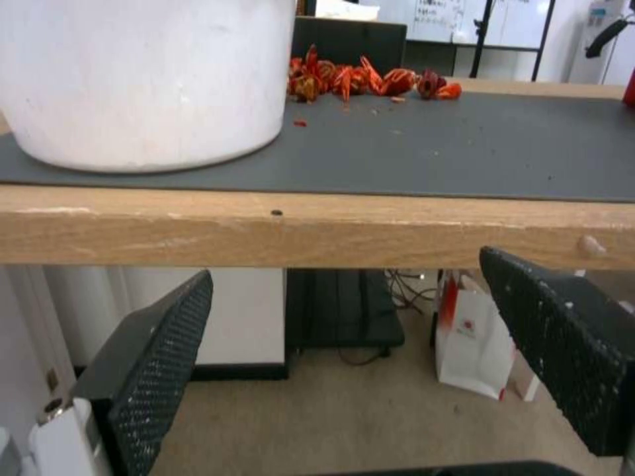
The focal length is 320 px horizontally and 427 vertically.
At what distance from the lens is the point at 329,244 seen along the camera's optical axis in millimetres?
173

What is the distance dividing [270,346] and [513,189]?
3.117 feet

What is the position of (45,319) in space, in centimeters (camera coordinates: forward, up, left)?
(83.8, -15.8, 71.6)

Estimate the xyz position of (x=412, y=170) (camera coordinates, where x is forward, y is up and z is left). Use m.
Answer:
(0.229, 0.037, -0.068)

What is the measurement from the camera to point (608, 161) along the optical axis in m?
0.27

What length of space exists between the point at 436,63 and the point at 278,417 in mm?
2496

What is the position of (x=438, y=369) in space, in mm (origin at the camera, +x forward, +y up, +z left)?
(1132, -342, -429)

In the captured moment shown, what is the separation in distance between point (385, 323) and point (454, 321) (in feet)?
0.88

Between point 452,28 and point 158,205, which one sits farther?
point 452,28

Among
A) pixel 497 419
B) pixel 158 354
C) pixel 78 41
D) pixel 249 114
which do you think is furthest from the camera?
pixel 497 419

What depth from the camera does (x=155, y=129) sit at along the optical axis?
0.18m

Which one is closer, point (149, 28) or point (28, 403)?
point (149, 28)

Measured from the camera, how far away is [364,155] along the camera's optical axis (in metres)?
0.25

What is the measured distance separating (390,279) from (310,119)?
4.248 ft

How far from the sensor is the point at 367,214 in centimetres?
17.5

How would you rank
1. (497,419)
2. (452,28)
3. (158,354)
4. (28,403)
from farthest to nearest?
(452,28) > (497,419) > (28,403) > (158,354)

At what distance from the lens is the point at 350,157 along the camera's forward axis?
243 millimetres

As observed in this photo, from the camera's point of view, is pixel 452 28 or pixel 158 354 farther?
pixel 452 28

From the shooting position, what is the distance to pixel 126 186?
0.18 m

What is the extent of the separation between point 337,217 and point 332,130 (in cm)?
14.9

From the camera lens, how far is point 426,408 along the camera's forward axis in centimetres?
104.4

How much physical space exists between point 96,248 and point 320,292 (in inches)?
45.58

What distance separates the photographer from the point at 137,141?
0.18 m
